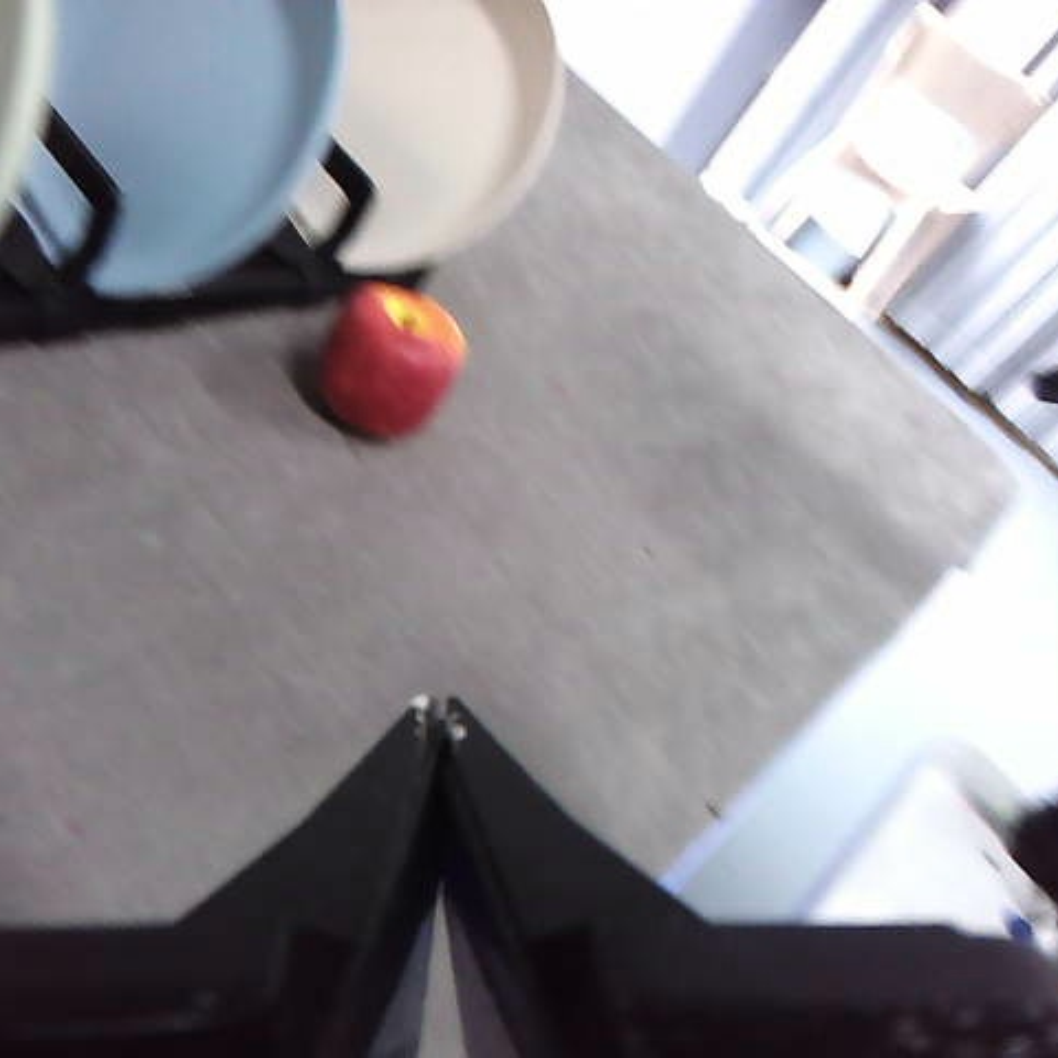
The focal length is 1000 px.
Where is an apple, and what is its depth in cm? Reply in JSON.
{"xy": [391, 360], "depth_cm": 47.3}
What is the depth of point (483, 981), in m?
0.093
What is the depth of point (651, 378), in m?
0.696
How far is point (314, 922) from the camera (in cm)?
7.8
